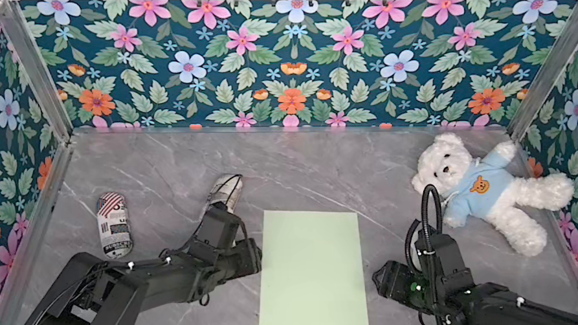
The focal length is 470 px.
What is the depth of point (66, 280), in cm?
51.7
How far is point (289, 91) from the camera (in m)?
1.168
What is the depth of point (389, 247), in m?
1.011
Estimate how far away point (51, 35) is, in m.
1.052
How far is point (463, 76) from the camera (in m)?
1.144
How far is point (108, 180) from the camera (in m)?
1.139
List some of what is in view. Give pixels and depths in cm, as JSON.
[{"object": "white teddy bear blue hoodie", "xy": [467, 184], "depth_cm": 102.9}, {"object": "striped drink can", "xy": [116, 237], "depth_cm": 99.0}]
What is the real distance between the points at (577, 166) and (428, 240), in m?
0.518
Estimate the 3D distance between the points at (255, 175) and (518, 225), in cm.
57.5
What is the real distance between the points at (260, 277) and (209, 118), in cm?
47.1
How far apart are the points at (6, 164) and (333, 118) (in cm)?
77.6
